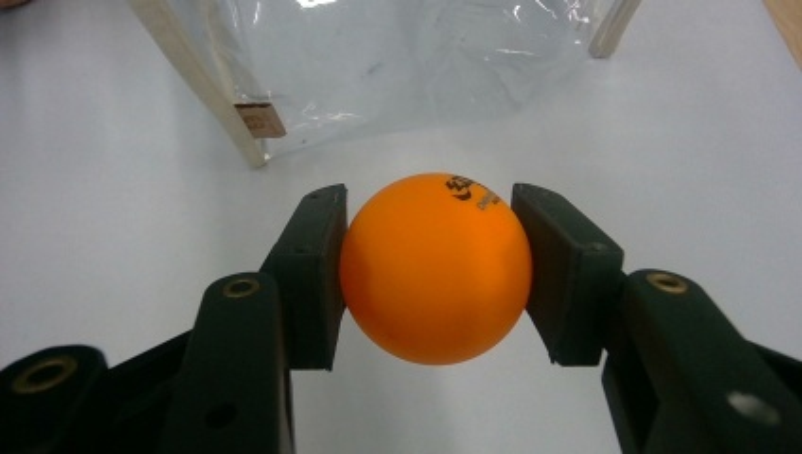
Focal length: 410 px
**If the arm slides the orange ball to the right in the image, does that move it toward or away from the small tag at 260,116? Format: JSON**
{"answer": "away from"}

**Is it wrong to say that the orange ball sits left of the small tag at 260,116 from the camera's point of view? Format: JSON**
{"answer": "yes"}

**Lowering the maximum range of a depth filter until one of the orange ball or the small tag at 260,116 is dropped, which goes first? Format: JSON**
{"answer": "the small tag"}

